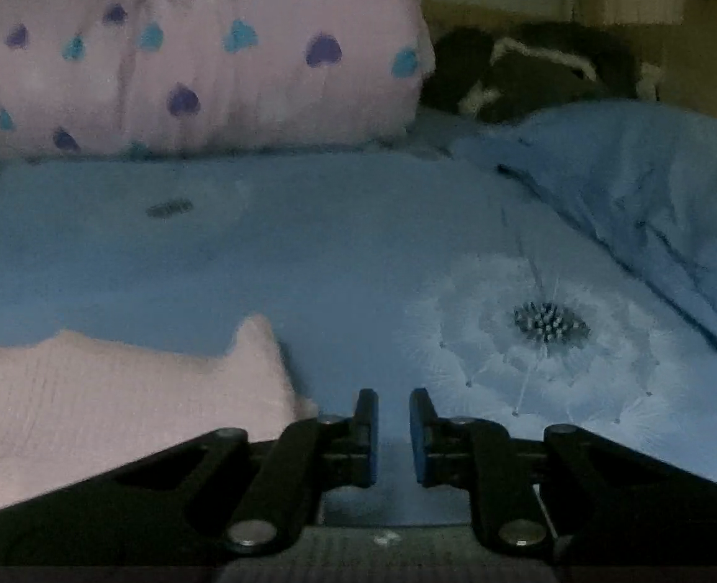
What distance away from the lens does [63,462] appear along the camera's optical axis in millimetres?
160

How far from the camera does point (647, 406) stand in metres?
0.205

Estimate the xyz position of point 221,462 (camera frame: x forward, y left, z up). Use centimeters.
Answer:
(7.8, 2.5, -3.1)

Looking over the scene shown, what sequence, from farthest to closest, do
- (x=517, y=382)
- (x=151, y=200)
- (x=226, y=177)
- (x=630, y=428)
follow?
(x=226, y=177)
(x=151, y=200)
(x=517, y=382)
(x=630, y=428)

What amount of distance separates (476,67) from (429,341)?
32.27 inches

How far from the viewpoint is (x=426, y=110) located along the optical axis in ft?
2.898

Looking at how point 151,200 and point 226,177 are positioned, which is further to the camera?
point 226,177

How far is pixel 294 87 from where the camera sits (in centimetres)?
50.5

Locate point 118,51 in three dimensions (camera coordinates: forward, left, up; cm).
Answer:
(46.7, 30.9, 30.0)

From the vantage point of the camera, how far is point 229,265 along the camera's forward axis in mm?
325

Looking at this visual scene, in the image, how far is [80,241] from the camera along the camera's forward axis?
36.1 cm

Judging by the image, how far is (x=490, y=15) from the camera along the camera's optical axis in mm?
1006

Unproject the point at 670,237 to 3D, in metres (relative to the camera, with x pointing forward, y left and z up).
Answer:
(0.326, -0.265, 0.047)

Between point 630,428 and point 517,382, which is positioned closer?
point 630,428

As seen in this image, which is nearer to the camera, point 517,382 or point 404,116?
point 517,382

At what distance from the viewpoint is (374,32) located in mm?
482

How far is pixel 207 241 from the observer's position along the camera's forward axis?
36.4 cm

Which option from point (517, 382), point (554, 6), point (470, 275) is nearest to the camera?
point (517, 382)

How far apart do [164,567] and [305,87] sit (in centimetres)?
53.8

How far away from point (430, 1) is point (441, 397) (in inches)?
43.61

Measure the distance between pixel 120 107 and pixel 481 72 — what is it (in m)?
0.701

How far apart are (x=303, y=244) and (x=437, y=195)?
0.175m

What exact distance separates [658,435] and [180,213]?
0.424 meters
